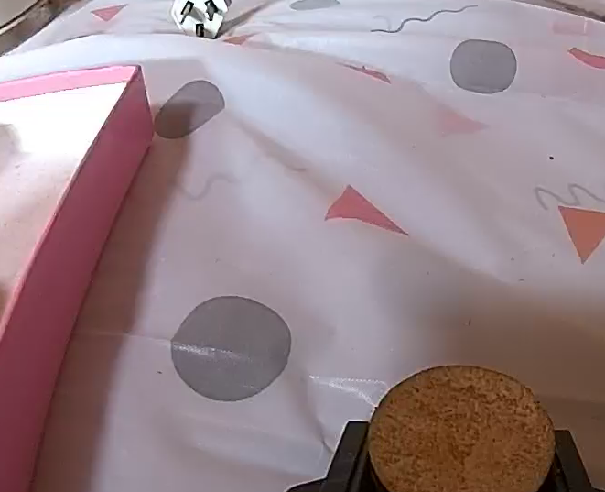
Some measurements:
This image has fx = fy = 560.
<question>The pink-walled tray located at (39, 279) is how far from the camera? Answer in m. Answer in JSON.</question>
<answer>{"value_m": 0.126}</answer>
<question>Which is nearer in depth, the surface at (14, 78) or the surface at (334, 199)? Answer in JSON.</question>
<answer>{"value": "surface at (334, 199)"}</answer>
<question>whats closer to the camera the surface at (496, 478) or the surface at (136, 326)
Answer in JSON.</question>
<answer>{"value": "surface at (496, 478)"}</answer>
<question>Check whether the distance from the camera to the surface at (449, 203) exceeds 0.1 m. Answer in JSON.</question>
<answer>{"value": true}</answer>
